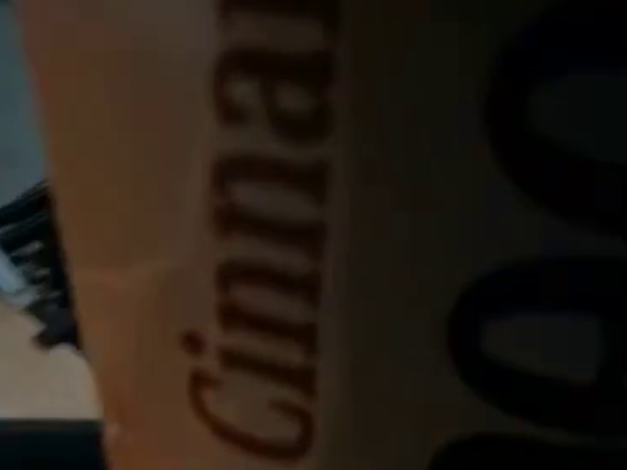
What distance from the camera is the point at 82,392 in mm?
613

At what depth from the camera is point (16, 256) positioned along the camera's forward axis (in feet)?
2.536

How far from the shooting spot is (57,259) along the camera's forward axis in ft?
2.601

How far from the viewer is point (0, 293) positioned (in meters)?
0.732

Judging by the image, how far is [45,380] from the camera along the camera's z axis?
627 mm
